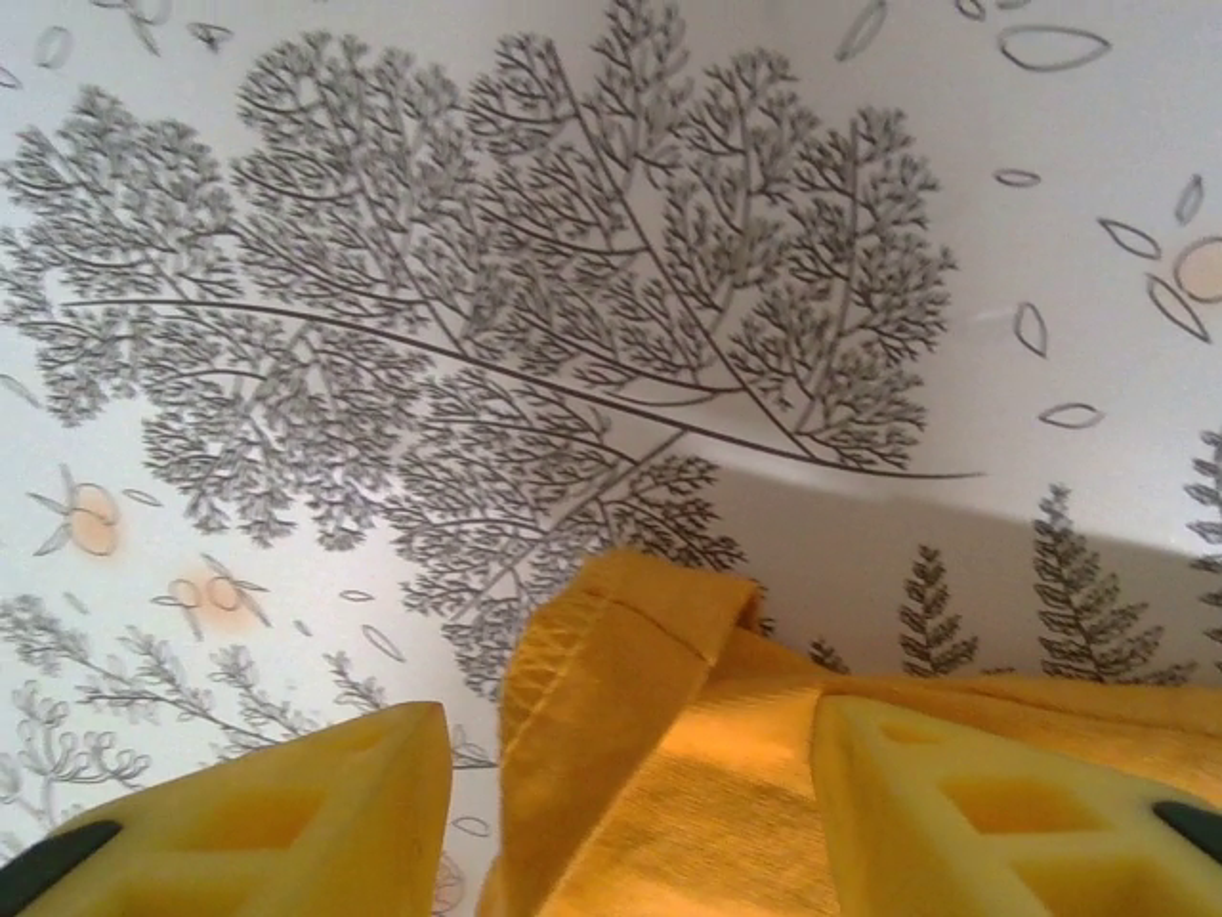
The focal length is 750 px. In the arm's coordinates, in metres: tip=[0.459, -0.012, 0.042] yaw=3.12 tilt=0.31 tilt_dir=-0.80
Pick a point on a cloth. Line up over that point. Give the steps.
Cloth: at (659, 784)
Going straight down, the gripper lands at: (639, 712)
Error right in the picture: about 0.001 m
Error up in the picture: about -0.016 m
Picture right, in the arm's axes = (cos(yaw), sin(yaw)) = (cos(3.12), sin(3.12)) = (-1.000, 0.022)
Picture up, in the arm's axes = (-sin(yaw), cos(yaw)) = (-0.022, -1.000)
Move = error right * picture right + error up * picture up = 0.001 * (-1.000, 0.022) + (-0.016) * (-0.022, -1.000) = (-0.001, 0.016) m
Target = tip + move = (0.459, -0.012) + (-0.001, 0.016) = (0.458, 0.004) m
Length of the move = sqrt((-0.001)^2 + 0.016^2) = 0.016 m
Lined up before moving (within 0.02 m)? 0.016 < 0.02, so yes
